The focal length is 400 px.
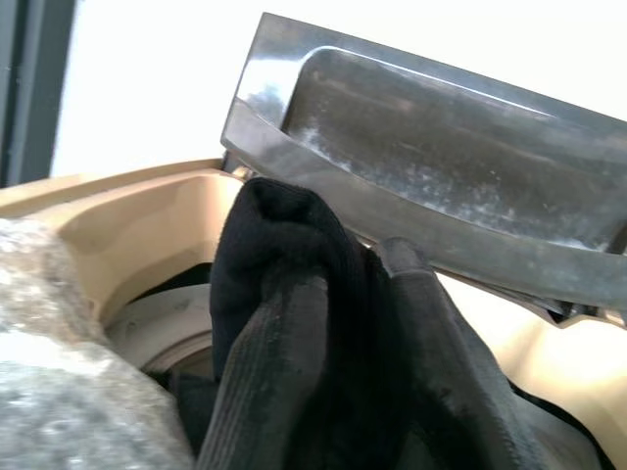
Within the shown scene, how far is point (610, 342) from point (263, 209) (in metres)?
0.443

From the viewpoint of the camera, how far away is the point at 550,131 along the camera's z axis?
15.29 inches

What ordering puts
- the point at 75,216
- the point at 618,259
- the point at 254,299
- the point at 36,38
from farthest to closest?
the point at 36,38
the point at 618,259
the point at 75,216
the point at 254,299

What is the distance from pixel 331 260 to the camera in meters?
0.080

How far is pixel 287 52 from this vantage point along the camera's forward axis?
1.415ft

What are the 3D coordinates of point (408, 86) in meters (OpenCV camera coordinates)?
(0.098, -0.151, 0.412)

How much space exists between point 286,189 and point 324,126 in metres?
0.370

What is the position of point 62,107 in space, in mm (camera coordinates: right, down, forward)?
(-417, -204, 649)

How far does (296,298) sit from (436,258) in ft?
1.188

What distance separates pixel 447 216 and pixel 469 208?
41 mm

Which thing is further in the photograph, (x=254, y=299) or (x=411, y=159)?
(x=411, y=159)

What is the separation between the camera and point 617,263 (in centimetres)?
38.7

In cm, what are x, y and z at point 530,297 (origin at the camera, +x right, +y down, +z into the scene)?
(22.5, 6.9, 41.0)

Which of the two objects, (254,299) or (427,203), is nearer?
(254,299)

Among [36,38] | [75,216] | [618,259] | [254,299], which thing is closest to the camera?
[254,299]

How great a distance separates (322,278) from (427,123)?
376mm

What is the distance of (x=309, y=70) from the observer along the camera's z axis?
1.415 ft

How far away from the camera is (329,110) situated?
0.434 metres

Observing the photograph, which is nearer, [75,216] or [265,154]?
[75,216]

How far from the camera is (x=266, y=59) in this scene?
437 millimetres

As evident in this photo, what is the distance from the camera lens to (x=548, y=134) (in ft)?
1.277

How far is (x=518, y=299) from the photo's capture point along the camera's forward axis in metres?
0.412

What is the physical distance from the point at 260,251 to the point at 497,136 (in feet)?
1.269
